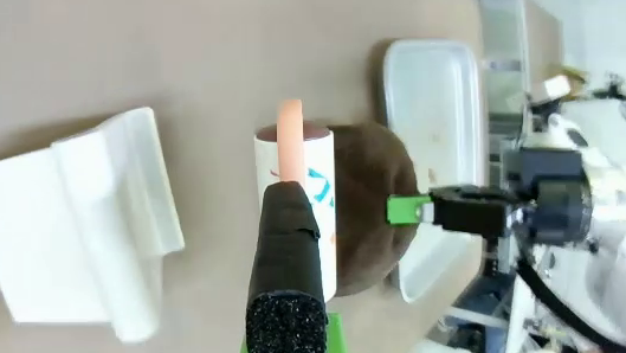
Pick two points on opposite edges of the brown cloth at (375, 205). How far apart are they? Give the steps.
Real size ≈ 14.3 cm
Endpoints: (372, 122), (378, 283)
Size in the image = √((378 - 372)² + (283 - 122)²) = 161 px
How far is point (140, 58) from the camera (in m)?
0.275
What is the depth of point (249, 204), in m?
0.378
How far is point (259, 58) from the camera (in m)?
0.357
